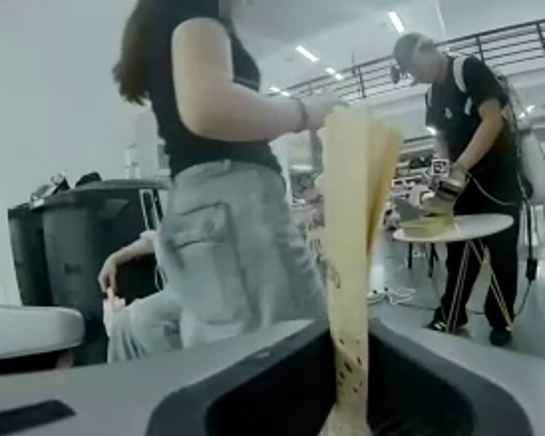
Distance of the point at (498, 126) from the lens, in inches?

38

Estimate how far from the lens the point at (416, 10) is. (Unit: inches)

205

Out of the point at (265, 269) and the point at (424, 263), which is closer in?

point at (265, 269)

